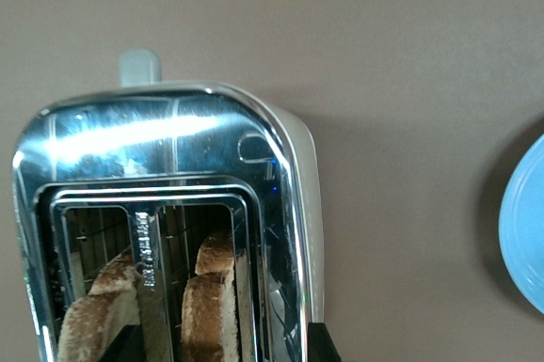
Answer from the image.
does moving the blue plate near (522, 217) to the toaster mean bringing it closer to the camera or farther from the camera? closer
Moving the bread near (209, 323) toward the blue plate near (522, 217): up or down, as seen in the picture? up
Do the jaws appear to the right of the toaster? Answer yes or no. yes
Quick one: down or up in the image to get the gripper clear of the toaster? down
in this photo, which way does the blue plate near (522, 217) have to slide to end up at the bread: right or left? left
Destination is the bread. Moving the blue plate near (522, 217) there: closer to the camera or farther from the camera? closer
